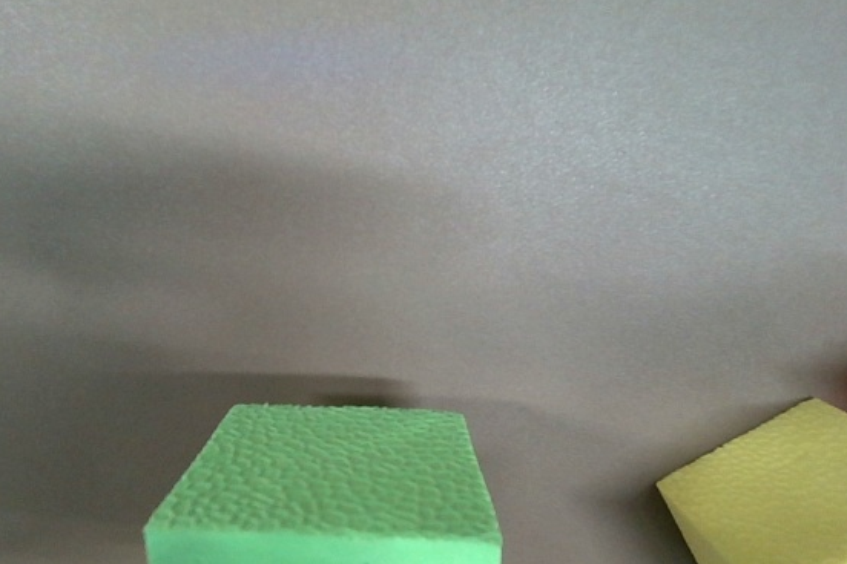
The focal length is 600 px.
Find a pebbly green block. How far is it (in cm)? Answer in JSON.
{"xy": [339, 521], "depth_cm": 10.1}
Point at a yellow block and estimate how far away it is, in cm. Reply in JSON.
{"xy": [769, 509], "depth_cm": 16.8}
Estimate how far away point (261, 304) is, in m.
0.178
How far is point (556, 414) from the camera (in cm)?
19.2
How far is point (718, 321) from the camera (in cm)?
18.5
